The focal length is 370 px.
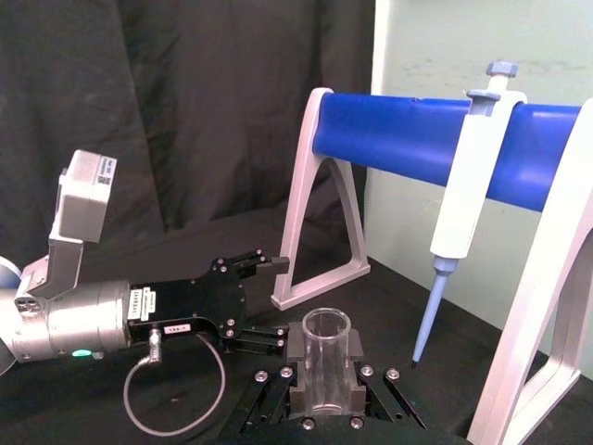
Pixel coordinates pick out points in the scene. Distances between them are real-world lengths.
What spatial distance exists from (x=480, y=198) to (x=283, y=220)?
547 mm

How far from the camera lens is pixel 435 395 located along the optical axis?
1.217 feet

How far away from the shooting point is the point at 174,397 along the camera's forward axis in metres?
0.37

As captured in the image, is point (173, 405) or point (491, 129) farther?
point (173, 405)

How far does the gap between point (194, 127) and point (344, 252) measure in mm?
371

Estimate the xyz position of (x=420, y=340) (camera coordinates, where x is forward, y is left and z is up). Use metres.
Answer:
(0.310, -0.106, -0.100)

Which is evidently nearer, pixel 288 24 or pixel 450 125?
pixel 450 125

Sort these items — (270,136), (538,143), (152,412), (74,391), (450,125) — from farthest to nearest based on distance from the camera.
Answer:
(270,136), (74,391), (152,412), (450,125), (538,143)

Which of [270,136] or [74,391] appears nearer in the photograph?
[74,391]

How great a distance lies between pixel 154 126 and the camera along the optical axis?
2.181 feet

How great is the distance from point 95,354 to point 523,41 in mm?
749

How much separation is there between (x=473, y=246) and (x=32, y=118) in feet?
2.81

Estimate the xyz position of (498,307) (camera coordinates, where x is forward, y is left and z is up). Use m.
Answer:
(0.778, -0.436, -0.181)

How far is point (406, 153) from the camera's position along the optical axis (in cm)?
33.5

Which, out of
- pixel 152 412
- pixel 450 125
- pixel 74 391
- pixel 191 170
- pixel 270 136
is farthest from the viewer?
pixel 270 136

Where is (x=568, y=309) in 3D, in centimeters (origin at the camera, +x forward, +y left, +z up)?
(31.9, -24.1, -7.6)

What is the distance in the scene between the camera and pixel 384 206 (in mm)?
999

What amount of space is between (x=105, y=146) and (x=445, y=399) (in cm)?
63.8

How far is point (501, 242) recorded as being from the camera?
73.2 cm

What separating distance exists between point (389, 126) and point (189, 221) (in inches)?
21.01

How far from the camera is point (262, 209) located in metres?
0.84

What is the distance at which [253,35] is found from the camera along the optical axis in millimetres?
687

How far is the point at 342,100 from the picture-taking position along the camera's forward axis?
40.1 centimetres
